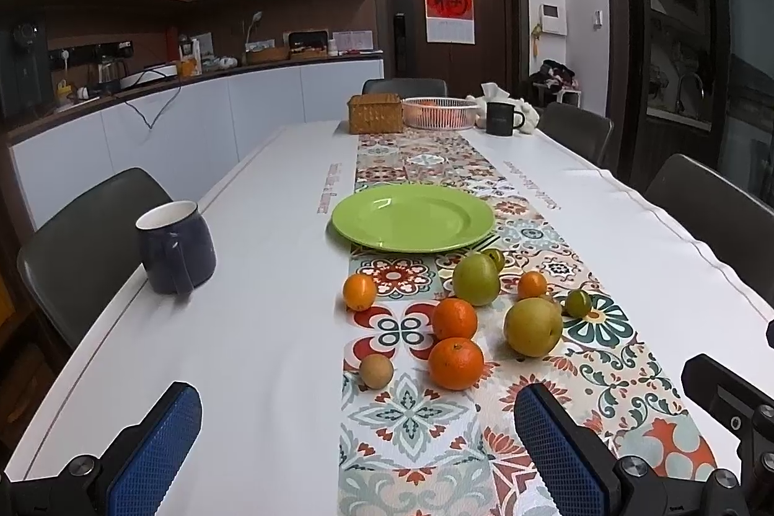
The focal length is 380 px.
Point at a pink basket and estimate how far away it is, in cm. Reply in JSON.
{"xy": [422, 112], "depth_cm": 107.9}
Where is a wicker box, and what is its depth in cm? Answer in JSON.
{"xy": [370, 112], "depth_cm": 102.5}
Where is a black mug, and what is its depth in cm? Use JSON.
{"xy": [174, 235], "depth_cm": 37.5}
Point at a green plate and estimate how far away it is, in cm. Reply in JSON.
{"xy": [401, 218], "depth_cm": 52.8}
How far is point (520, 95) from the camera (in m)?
2.173
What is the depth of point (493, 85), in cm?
110.1
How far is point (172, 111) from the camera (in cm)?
133.1
